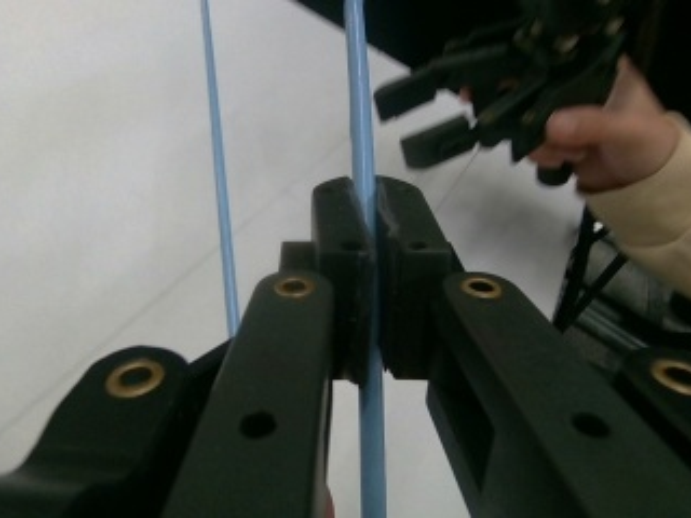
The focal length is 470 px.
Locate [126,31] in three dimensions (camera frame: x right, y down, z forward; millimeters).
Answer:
(-182, -189, 381)

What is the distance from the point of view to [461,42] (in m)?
0.31

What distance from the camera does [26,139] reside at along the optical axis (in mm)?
282

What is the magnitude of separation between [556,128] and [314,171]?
163 mm

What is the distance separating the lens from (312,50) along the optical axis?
450 mm

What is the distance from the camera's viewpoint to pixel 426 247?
8.5 centimetres

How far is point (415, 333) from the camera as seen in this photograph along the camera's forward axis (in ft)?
0.29

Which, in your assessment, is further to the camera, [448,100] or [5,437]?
[448,100]

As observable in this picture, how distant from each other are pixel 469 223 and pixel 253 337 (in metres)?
0.32

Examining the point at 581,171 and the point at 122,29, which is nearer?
the point at 581,171

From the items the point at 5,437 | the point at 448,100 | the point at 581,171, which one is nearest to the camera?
the point at 5,437

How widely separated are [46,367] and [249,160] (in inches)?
7.29

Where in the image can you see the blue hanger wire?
[359,119]

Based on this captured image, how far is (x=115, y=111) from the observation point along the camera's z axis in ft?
1.05

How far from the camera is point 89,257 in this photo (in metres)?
0.25

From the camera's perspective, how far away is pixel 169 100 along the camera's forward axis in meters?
0.34

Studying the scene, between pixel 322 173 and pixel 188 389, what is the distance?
29.6cm

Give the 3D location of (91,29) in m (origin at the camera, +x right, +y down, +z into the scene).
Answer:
(-0.205, -0.186, 0.369)
